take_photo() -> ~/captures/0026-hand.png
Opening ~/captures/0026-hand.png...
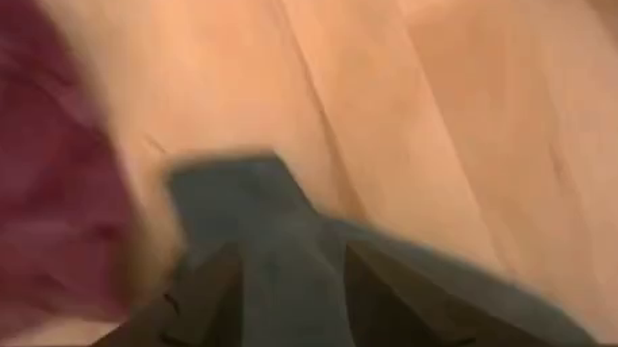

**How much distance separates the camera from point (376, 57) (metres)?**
0.195 m.

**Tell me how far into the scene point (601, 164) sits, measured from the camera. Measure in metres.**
0.186 m.

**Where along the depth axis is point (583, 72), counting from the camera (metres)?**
0.189 m.

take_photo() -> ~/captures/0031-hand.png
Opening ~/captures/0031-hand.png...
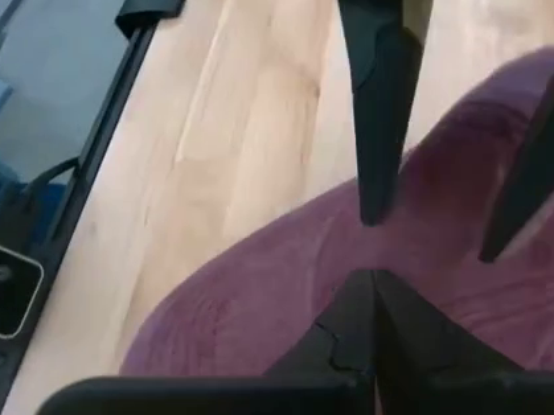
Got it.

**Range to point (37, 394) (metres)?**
0.233 m.

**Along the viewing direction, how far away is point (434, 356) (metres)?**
0.061 m.

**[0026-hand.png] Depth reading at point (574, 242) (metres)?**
0.185 m.

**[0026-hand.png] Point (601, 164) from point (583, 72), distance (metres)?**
0.037 m.

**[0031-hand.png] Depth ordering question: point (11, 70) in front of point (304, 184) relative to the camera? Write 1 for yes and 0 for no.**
0

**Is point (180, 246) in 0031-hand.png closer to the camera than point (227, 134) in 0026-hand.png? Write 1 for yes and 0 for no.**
0

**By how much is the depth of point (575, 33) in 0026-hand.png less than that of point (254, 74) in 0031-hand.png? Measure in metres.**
0.115 m.

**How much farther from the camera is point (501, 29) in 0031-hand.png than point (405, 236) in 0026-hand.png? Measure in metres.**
0.064 m.

